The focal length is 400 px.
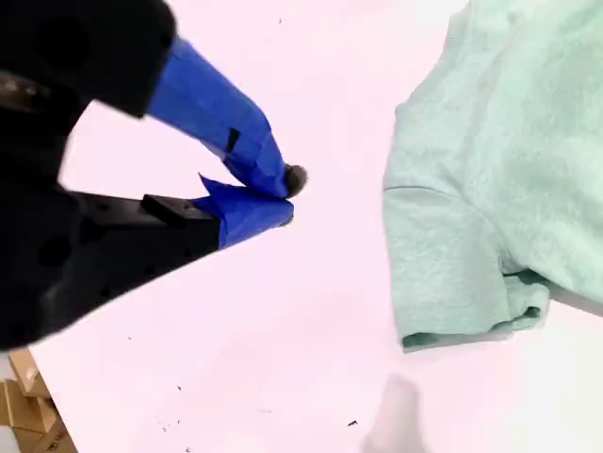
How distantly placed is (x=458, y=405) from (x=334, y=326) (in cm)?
7.0

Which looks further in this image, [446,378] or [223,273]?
[223,273]

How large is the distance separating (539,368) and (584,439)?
0.025m

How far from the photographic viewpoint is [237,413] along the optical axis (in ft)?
0.742

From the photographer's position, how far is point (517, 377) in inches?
5.94

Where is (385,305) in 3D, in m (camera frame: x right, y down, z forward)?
(0.030, 0.046, 0.195)

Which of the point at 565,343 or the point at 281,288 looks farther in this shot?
the point at 281,288

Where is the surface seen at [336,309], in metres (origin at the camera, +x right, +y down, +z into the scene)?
(0.007, 0.052, 0.212)

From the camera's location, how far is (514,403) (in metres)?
0.148

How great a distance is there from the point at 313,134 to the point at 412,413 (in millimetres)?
188

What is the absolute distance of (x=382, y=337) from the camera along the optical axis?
191 millimetres

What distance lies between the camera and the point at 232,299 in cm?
26.4

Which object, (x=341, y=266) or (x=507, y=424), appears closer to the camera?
(x=507, y=424)

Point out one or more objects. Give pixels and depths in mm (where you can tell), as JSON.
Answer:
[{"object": "bare counter", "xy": [310, 331], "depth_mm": 217}, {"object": "tshirt", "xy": [509, 159]}]

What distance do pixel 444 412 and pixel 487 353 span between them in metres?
0.031

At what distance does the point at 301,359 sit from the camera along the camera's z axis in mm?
215

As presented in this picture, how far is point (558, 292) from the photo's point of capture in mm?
151

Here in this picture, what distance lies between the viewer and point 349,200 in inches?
9.15
